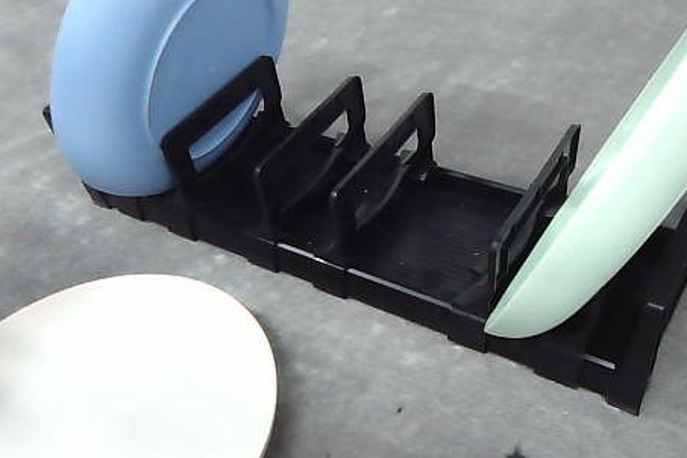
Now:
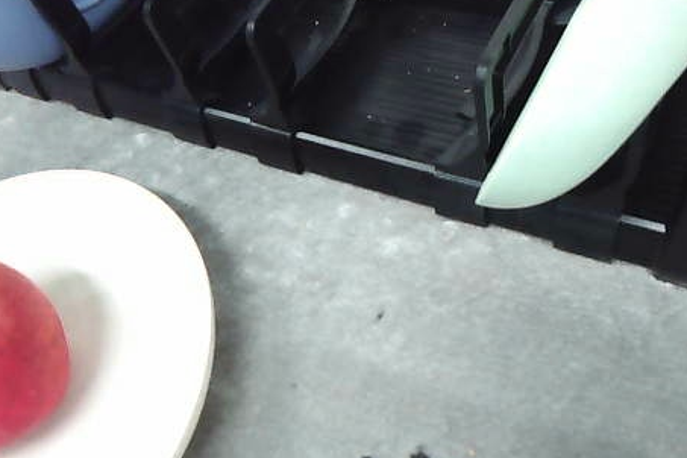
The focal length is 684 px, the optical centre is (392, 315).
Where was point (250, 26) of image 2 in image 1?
[334, 192]
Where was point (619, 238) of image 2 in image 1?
[582, 371]
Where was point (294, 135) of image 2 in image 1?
[346, 270]
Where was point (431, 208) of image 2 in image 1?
[444, 335]
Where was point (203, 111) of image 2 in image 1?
[277, 245]
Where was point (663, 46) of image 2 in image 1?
[612, 247]
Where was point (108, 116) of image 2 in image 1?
[194, 238]
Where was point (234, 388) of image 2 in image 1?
[281, 454]
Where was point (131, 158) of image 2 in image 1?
[210, 272]
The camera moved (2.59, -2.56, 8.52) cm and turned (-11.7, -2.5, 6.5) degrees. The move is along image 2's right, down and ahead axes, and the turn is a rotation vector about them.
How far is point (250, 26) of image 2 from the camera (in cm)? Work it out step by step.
In image 1: (334, 192)
Lens distortion: small
Without the rotation = (334, 192) rotated by (11.7, 2.5, -6.5) degrees = (339, 47)
Disparity in x = 339 - 250 = 89 px
Pixels from centre = 339 - 392 = -53 px
Depth = (focal length × move right - pixels from centre × move ahead) / disparity = (684 × 2.59 - (-53) × 8.52) / 89 = (1771.56 - (-451.56)) / 89 = 2223.12 / 89 = 25.0 cm
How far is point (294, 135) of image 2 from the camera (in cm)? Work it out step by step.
In image 1: (346, 270)
Lens distortion: small
Without the rotation = (346, 270) rotated by (11.7, 2.5, -6.5) degrees = (362, 130)
Disparity in x = 362 - 294 = 68 px
Pixels from centre = 362 - 392 = -30 px
Depth = (focal length × move right - pixels from centre × move ahead) / disparity = (684 × 2.59 - (-30) × 8.52) / 68 = (1771.56 - (-255.6)) / 68 = 2027.16 / 68 = 29.8 cm
